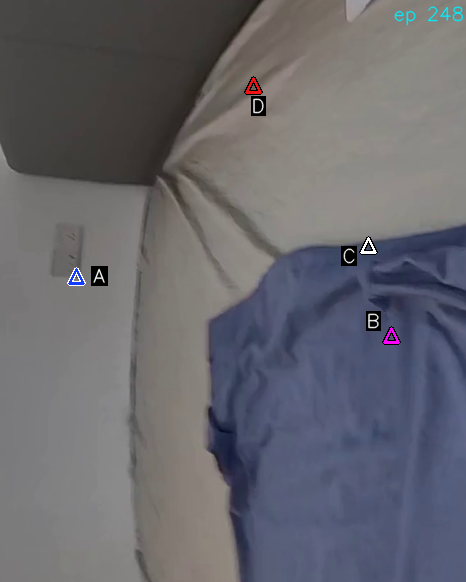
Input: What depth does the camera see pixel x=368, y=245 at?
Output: The z-distance from the camera to pixel x=368, y=245 is 27.6 cm.
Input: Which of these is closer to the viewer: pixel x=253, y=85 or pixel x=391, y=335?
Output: From the camera's viewpoint, the closer of pixel x=253, y=85 and pixel x=391, y=335 is pixel x=391, y=335.
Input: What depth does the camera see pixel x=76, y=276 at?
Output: The camera sees pixel x=76, y=276 at a depth of 133.5 cm.
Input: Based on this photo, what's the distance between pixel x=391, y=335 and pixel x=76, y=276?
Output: Measured in 3D, the distance from pixel x=391, y=335 to pixel x=76, y=276 is 126.0 cm.
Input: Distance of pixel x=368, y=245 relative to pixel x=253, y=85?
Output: Pixel x=368, y=245 lies at a distance from pixel x=253, y=85 of about 38.9 cm.
